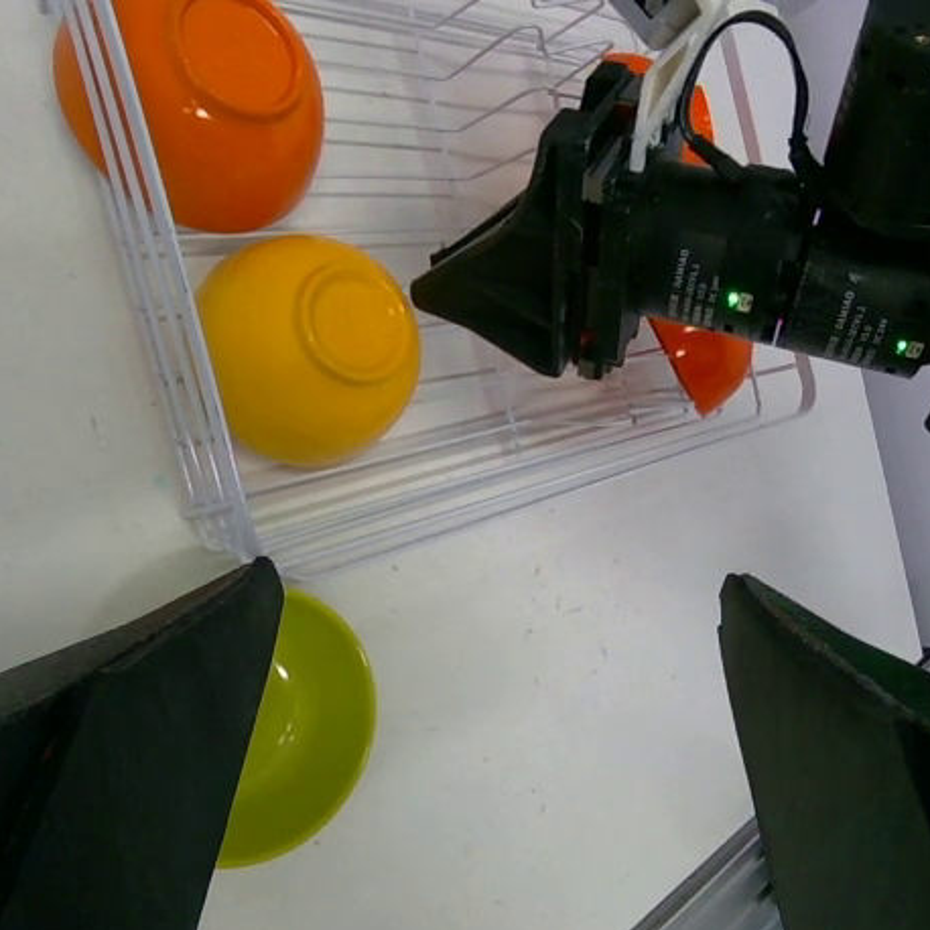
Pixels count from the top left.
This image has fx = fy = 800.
Q1. If the gripper picked up the yellow bowl at (309, 325), would it bring it closer to the camera or farther from the camera to place it at the rack at (443, 90)?
A1. Farther.

Q2. Should a helper move the yellow-green bowl at (309, 750) left or right, as seen here, to put it in line with the gripper?
A2. Right.

Q3. Against the orange bowl at (222, 70), is the yellow bowl at (309, 325) down or up in the picture?
A3. Down.

Q4. So to get the rack at (443, 90) to the orange bowl at (222, 70), are we moving it closer to the camera or farther from the camera?
A4. Closer.

